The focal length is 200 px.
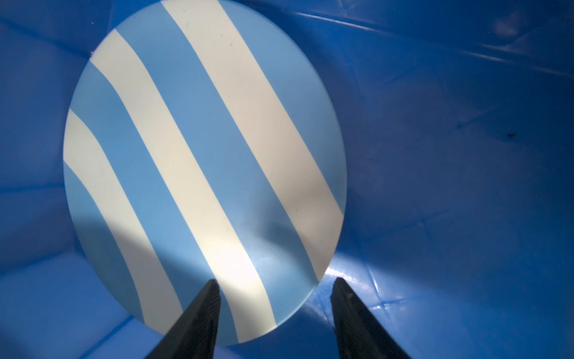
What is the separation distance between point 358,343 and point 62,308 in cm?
18.4

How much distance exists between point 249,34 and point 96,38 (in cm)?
12.8

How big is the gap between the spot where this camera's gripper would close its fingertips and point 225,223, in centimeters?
4.8

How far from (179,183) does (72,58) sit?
4.54 inches

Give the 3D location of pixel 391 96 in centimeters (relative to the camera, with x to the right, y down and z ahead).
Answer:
(6.2, -4.0, 10.7)

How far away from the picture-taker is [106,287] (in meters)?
0.153

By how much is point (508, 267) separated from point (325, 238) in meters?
0.090

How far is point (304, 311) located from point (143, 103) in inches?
6.50

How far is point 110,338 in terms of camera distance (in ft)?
0.424

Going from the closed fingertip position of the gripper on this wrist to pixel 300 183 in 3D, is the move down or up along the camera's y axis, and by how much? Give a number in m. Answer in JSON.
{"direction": "up", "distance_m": 0.046}

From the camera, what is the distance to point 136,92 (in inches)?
5.27

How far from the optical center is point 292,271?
11.5cm

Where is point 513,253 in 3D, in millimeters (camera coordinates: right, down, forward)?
(117, 36, 99)

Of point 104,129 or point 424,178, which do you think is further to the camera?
point 104,129

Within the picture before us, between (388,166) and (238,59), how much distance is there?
100mm

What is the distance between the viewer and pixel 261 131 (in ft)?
0.376

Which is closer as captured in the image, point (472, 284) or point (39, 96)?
point (472, 284)

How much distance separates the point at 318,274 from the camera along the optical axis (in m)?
0.111

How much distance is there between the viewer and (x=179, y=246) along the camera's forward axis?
13.5 cm

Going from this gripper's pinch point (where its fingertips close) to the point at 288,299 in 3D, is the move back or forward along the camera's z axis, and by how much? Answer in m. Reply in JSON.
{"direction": "forward", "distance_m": 0.022}

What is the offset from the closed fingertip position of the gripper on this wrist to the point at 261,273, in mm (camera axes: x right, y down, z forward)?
(-8, 5, 26)

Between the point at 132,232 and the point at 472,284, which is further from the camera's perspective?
the point at 132,232

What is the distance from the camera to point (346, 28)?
110 mm

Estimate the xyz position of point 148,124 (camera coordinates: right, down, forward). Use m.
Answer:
(-0.085, -0.032, 0.134)

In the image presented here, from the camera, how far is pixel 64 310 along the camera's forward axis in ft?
0.437
